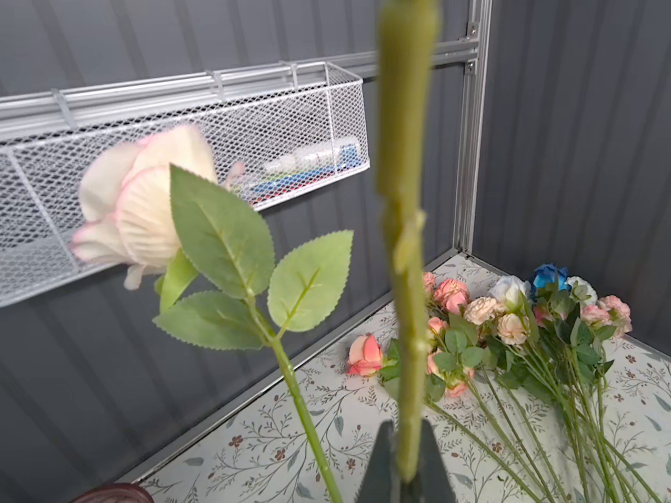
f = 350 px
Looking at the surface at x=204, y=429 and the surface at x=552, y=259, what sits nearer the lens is the surface at x=204, y=429.
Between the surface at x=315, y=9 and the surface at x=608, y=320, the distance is 68.9 cm.
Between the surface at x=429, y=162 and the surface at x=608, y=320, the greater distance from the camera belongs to the surface at x=429, y=162.
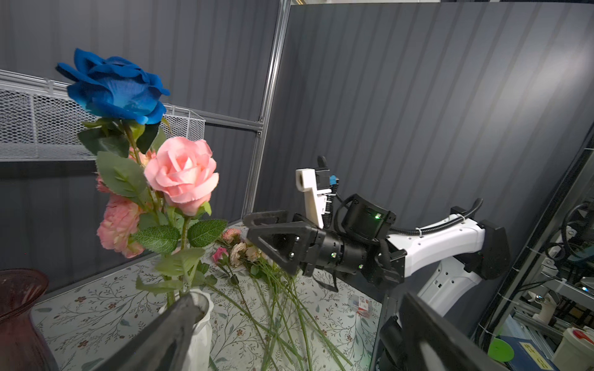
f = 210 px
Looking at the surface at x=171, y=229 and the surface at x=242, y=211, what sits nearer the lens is the surface at x=171, y=229.
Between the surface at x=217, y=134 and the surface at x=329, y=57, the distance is 51.6 cm.
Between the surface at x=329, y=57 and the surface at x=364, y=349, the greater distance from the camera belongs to the surface at x=329, y=57.
